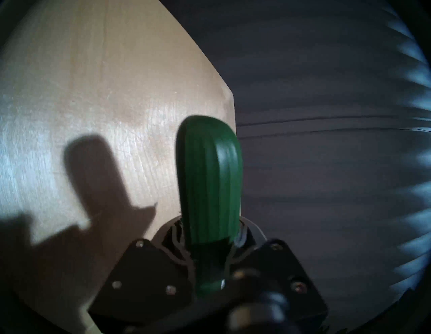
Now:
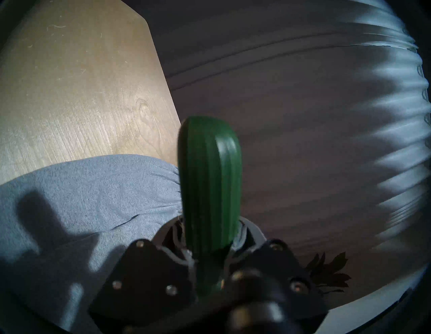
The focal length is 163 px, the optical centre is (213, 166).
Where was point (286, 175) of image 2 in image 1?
[316, 246]
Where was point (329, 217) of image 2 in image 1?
[345, 294]
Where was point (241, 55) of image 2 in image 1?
[299, 123]
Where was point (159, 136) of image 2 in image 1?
hidden
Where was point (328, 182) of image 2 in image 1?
[354, 261]
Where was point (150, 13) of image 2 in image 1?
[223, 63]
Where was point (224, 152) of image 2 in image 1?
moved
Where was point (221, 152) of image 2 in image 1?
moved
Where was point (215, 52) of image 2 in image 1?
[274, 115]
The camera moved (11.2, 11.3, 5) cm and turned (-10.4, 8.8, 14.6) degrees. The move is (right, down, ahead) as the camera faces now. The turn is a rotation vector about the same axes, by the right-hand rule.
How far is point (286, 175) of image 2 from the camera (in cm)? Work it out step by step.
In image 1: (316, 246)
Lens distortion: too large to triangulate
Estimated depth ≈ 115.9 cm
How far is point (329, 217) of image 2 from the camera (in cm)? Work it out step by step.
In image 1: (345, 294)
Lens distortion: too large to triangulate
Estimated depth ≈ 122.7 cm
